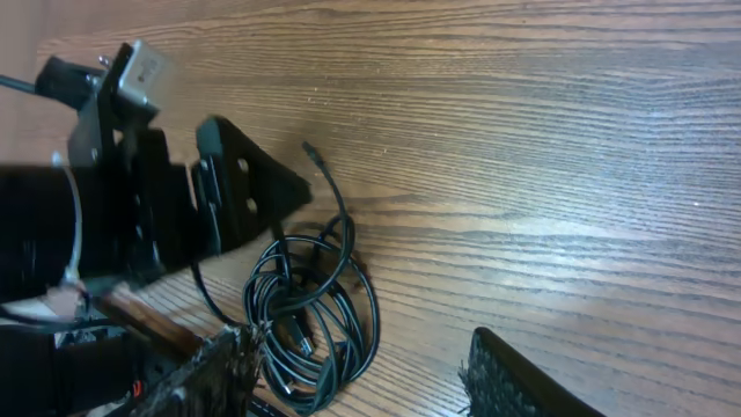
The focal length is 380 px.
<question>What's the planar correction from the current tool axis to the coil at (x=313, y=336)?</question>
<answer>left: 47 mm, down: 159 mm</answer>
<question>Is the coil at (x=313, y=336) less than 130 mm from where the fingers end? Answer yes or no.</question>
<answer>no</answer>
